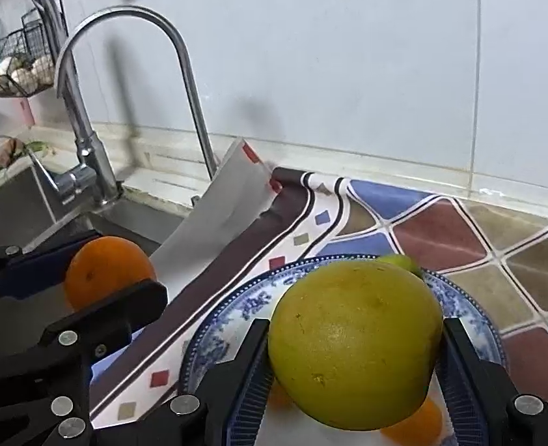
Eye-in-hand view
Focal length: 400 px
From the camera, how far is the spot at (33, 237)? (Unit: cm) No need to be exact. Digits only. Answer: 55
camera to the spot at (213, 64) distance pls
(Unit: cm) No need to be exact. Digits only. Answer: 43
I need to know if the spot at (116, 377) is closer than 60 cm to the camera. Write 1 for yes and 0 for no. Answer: 1
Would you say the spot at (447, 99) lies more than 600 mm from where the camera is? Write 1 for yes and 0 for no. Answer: 0
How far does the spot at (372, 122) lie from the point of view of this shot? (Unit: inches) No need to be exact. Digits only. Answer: 14
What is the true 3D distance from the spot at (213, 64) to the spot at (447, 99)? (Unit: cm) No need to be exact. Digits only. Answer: 27
